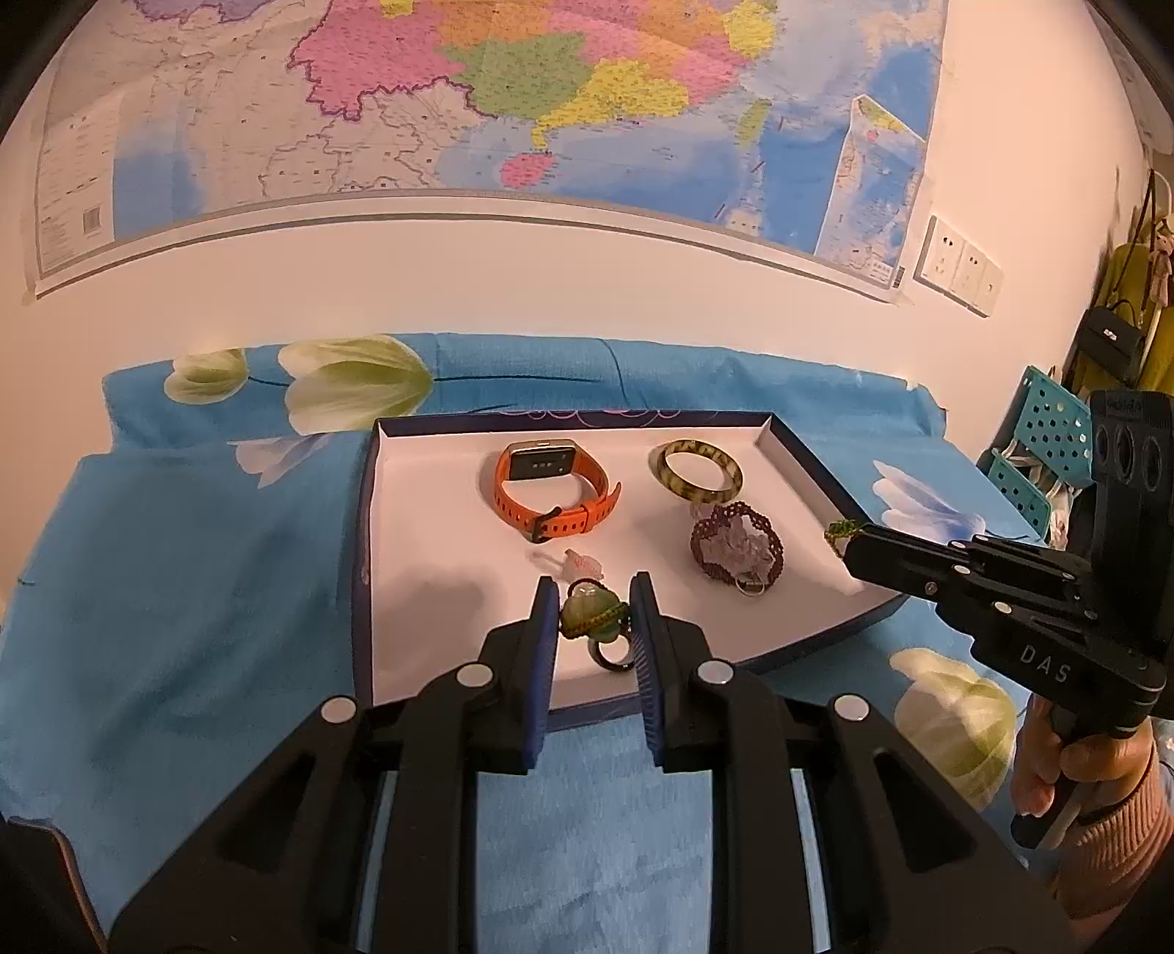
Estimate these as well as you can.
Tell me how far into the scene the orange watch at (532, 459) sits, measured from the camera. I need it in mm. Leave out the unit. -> 265
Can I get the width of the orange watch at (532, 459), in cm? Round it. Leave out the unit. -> 7
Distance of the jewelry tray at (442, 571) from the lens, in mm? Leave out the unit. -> 211
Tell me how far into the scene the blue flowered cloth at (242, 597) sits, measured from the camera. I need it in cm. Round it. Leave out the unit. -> 17
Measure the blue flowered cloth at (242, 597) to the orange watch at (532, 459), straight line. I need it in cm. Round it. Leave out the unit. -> 18
